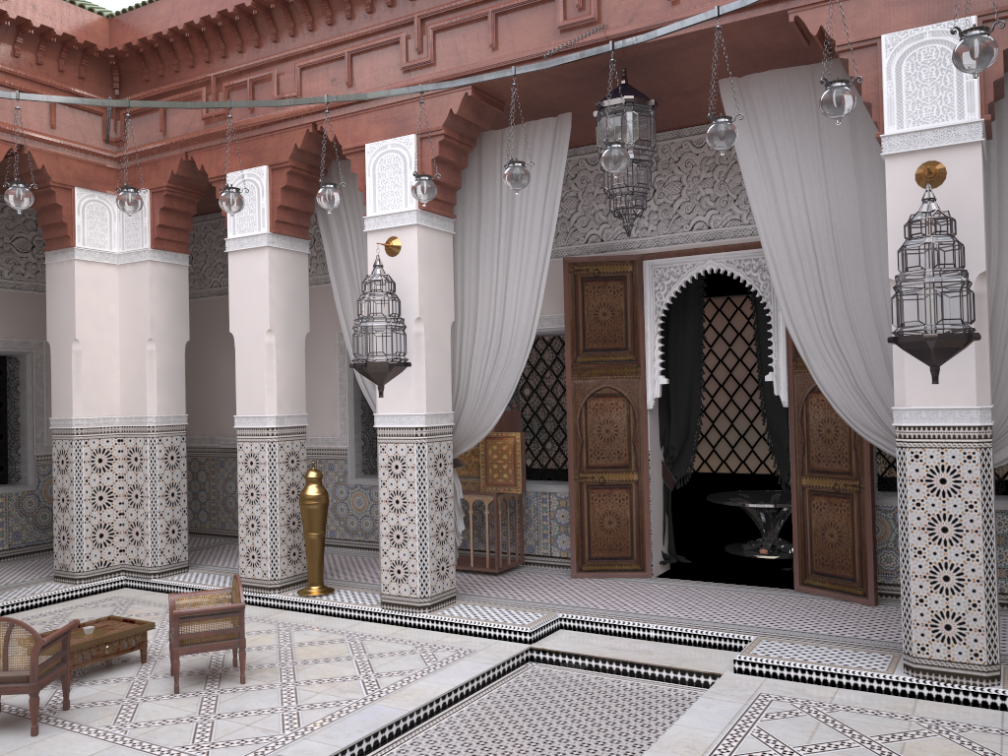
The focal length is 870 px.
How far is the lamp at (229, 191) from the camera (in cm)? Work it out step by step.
Edge pixels: (231, 108), (220, 207)
Actual size ≈ 31.5 cm
Size in the image = √((231 - 220)² + (207 - 108)²) = 100 px
Depth = focal length × actual size / size in the image = 870 × 31.5 / 100 = 274.1 cm
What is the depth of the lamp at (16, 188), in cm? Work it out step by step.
Edge pixels: (18, 92), (4, 201)
Actual size ≈ 33.0 cm
Size in the image = √((18 - 4)² + (201 - 92)²) = 110 px
Depth = focal length × actual size / size in the image = 870 × 33.0 / 110 = 261.0 cm
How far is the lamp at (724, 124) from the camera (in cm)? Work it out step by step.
Edge pixels: (718, 7), (707, 144)
Actual size ≈ 34.1 cm
Size in the image = √((718 - 707)² + (144 - 7)²) = 137 px
Depth = focal length × actual size / size in the image = 870 × 34.1 / 137 = 216.5 cm
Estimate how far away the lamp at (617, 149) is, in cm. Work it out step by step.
Edge pixels: (611, 41), (611, 173)
Actual size ≈ 36.0 cm
Size in the image = 173 - 41 = 132 px
Depth = focal length × actual size / size in the image = 870 × 36.0 / 132 = 237.3 cm
